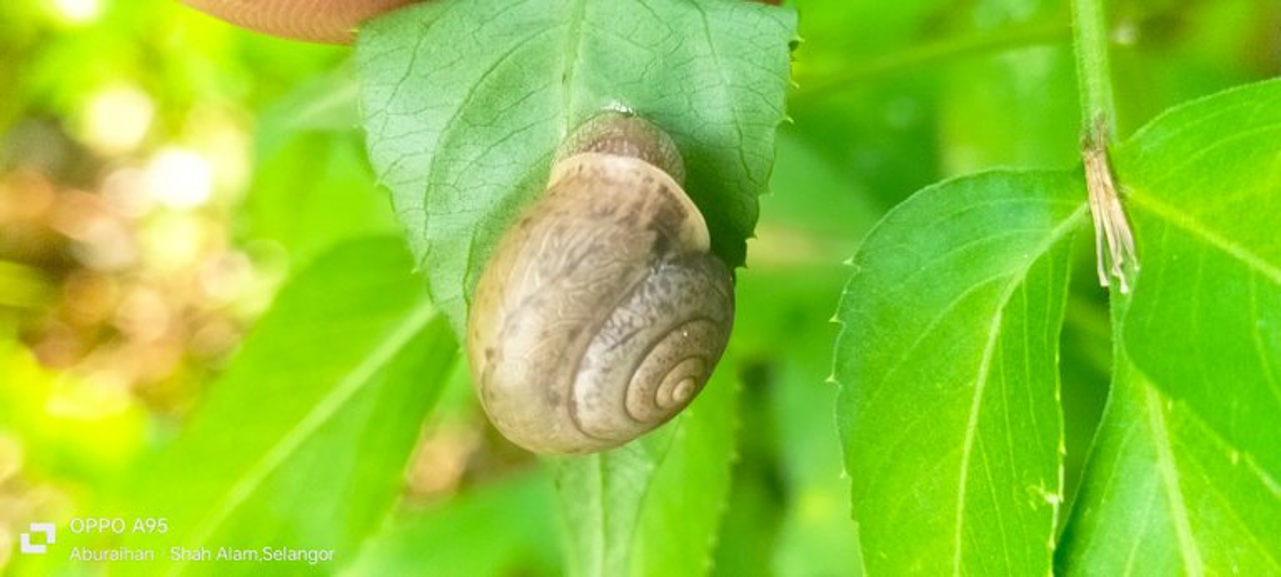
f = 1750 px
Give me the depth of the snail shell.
82 millimeters.
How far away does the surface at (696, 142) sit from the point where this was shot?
84 millimeters.
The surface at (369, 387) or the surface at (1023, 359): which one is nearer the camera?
The surface at (1023, 359).
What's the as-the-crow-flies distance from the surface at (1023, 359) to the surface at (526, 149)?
26 millimeters.
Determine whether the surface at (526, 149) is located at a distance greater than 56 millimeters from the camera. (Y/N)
Y.
